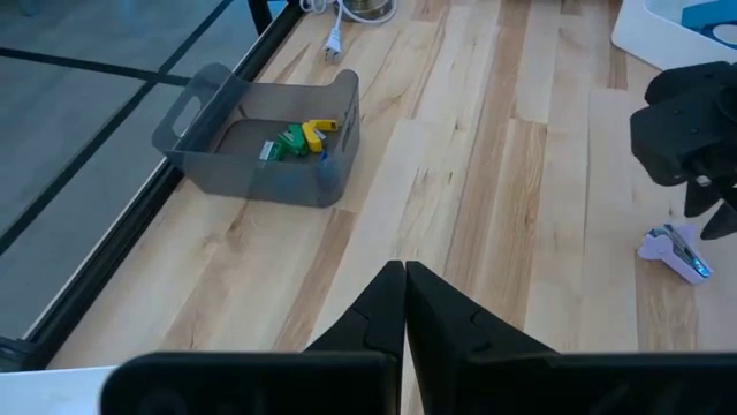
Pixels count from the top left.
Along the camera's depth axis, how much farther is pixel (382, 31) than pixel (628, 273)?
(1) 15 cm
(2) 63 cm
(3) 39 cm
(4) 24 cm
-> (4) 24 cm
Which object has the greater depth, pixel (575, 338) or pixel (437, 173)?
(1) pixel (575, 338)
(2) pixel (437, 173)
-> (2) pixel (437, 173)
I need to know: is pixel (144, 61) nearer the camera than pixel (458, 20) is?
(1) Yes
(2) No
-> (2) No
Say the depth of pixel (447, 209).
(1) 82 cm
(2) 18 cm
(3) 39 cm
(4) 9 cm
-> (3) 39 cm
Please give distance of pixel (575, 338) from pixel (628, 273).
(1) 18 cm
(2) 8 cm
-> (2) 8 cm
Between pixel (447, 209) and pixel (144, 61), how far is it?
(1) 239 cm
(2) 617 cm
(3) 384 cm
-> (1) 239 cm
